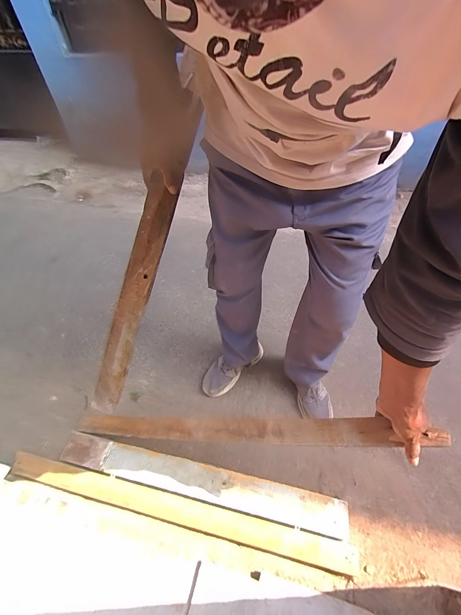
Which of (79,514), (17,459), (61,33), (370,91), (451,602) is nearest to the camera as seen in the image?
(370,91)

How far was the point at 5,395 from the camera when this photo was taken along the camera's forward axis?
107.1 centimetres

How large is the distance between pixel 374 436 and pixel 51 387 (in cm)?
112.0

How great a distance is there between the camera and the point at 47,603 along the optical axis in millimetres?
692

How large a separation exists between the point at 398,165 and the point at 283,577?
100.2 centimetres

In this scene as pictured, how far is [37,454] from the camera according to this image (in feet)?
2.98

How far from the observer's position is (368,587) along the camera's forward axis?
715 mm

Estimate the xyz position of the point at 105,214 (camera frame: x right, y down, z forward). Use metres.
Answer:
(-0.814, -0.609, 1.803)

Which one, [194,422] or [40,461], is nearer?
[194,422]

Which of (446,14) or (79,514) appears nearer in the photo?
(446,14)

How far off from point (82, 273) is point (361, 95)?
1.55 m

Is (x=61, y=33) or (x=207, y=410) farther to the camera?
(x=61, y=33)

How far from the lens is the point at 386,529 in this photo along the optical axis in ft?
2.63

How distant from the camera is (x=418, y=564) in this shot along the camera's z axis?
75.1cm

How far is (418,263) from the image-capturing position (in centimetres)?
28.6

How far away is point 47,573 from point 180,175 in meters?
1.07

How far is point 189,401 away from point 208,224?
1.09 metres

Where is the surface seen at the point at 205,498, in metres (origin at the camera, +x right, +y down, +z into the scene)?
(-0.075, 0.573, 0.830)

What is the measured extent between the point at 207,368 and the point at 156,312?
376 millimetres

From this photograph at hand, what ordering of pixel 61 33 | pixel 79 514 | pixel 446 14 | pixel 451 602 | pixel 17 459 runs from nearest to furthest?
pixel 446 14, pixel 451 602, pixel 79 514, pixel 17 459, pixel 61 33

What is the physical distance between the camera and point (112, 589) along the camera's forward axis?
0.71 metres

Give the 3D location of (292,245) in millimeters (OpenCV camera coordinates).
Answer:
(334, -336, 1498)

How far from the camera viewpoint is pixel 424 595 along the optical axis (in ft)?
2.26
